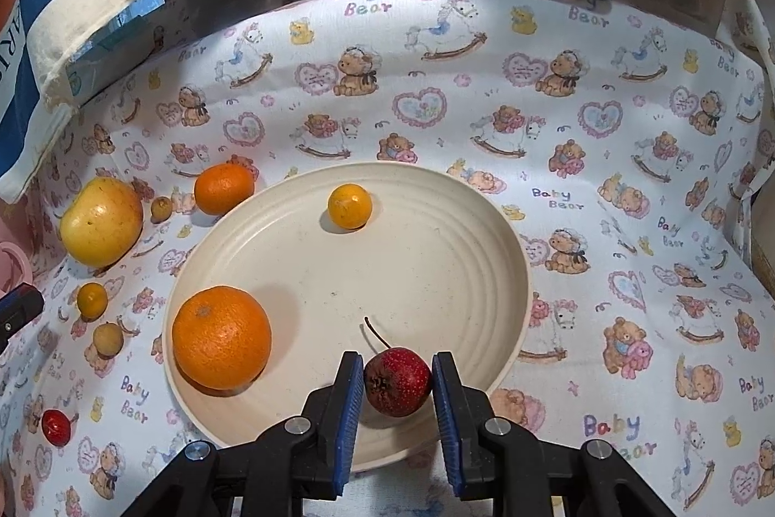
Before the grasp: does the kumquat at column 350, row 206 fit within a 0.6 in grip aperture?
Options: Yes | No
No
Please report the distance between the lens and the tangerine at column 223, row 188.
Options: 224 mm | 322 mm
224 mm
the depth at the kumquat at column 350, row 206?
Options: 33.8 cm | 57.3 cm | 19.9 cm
19.9 cm
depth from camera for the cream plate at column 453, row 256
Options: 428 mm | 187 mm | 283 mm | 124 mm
187 mm
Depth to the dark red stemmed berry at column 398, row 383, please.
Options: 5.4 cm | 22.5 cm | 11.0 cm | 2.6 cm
11.0 cm
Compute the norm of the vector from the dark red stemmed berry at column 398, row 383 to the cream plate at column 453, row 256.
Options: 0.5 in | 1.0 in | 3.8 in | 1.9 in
3.8 in
